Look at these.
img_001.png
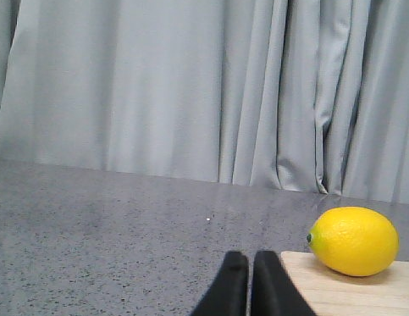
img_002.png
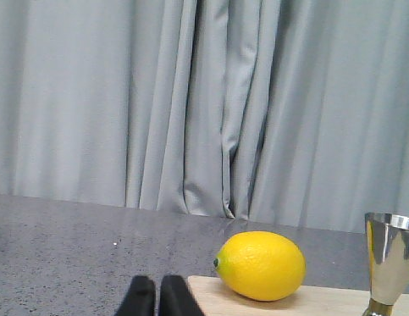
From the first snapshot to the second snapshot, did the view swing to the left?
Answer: No.
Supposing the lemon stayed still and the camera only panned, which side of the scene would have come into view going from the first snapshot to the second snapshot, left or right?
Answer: Right.
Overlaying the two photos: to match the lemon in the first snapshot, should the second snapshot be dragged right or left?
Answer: Right.
